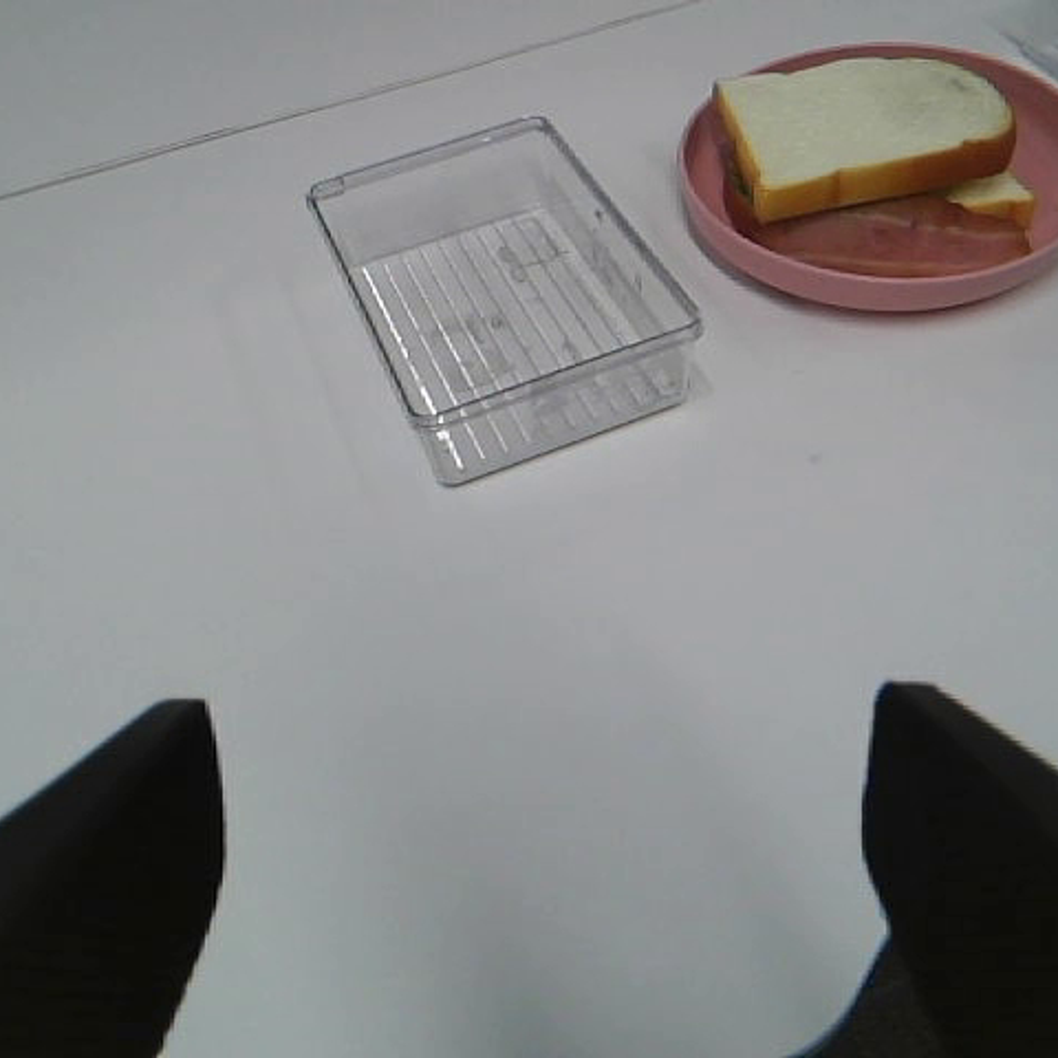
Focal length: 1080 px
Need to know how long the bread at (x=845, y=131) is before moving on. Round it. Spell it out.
Thirteen centimetres
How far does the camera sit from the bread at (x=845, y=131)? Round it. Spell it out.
Fifty-three centimetres
